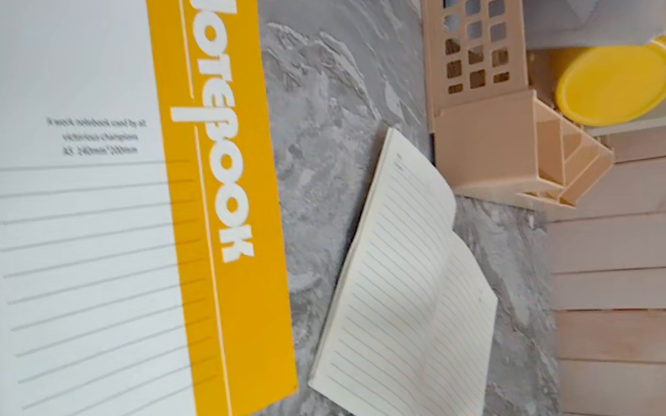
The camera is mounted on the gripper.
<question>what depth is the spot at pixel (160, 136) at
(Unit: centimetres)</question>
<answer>Roughly 22.7 centimeters.</answer>
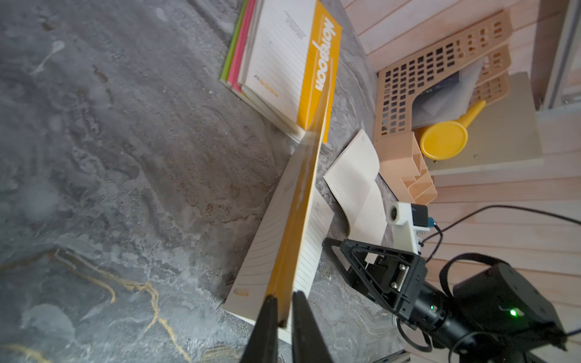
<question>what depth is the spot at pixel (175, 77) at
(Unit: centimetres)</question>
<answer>Roughly 18.8 centimeters.</answer>
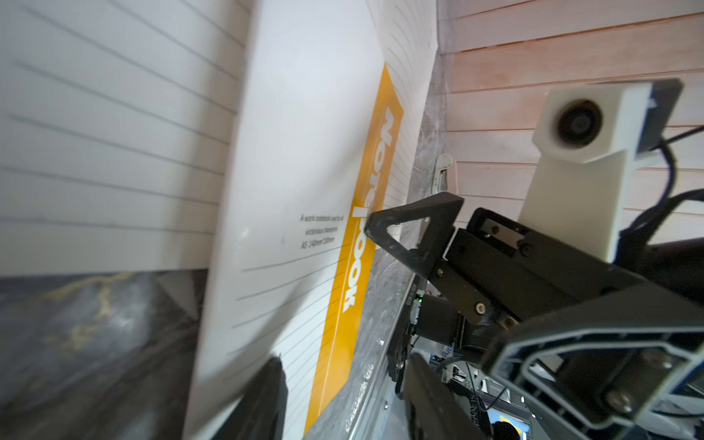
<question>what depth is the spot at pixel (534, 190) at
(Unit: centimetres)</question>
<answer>Roughly 15.0 centimeters.</answer>
